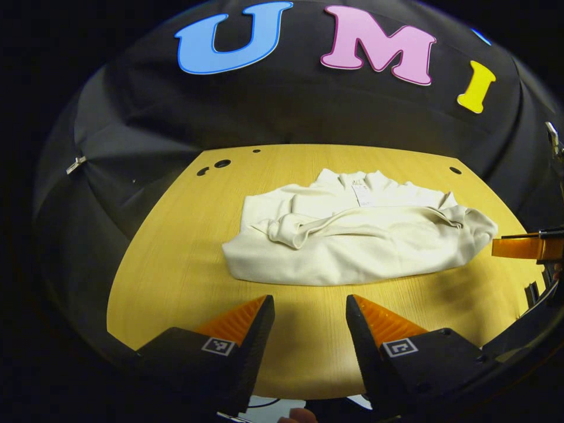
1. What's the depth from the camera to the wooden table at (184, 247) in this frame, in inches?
12.6
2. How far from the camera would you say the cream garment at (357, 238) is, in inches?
10.3
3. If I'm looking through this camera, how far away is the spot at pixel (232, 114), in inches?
20.7
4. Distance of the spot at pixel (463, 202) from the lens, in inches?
13.5
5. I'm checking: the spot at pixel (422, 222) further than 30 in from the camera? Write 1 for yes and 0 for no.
0
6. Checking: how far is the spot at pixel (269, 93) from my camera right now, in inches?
18.0
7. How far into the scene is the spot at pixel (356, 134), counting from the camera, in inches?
22.5
